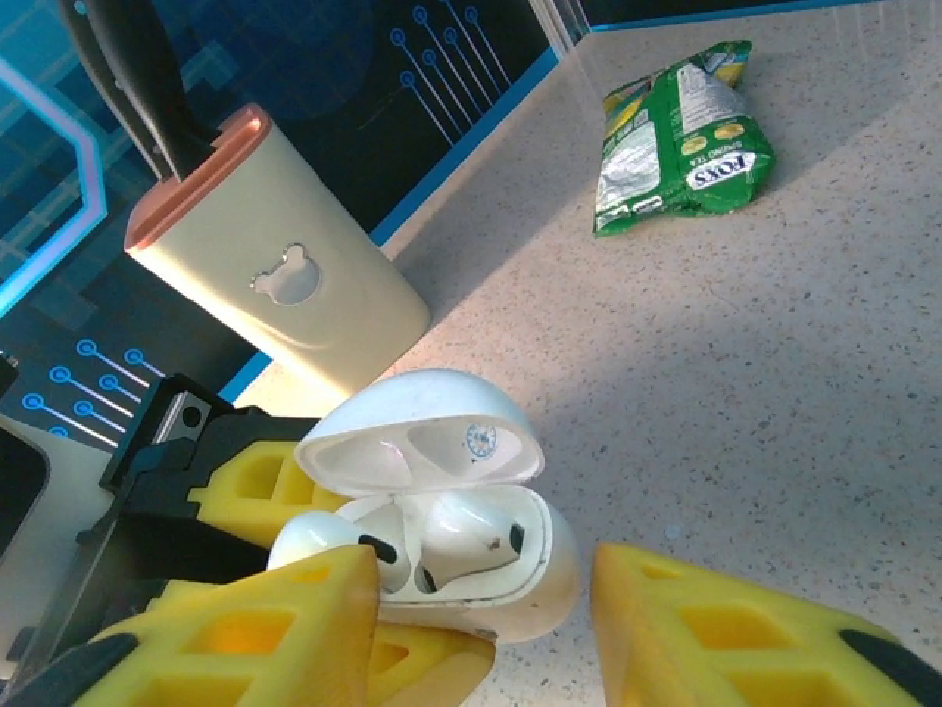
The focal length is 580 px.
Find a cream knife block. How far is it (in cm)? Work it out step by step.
Location: (273, 282)
Opposite edges: (221, 321), (345, 210)
Apparent size = √((345 - 221)² + (321 - 210)²) = 166 px
True size ≈ 12.2 cm
Depth = focal length × true size / apparent size = 580 × 12.2 / 166 = 42.6 cm
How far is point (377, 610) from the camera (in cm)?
9.5
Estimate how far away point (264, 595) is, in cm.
7.2
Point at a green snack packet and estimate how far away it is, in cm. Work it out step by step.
Location: (680, 140)
Opposite edges: (602, 154), (756, 120)
Apparent size = √((756 - 602)² + (154 - 120)²) = 158 px
True size ≈ 12.0 cm
Depth = focal length × true size / apparent size = 580 × 12.0 / 158 = 44.1 cm
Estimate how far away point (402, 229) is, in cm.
63.8
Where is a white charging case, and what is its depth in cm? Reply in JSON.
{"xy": [508, 566], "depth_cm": 8.8}
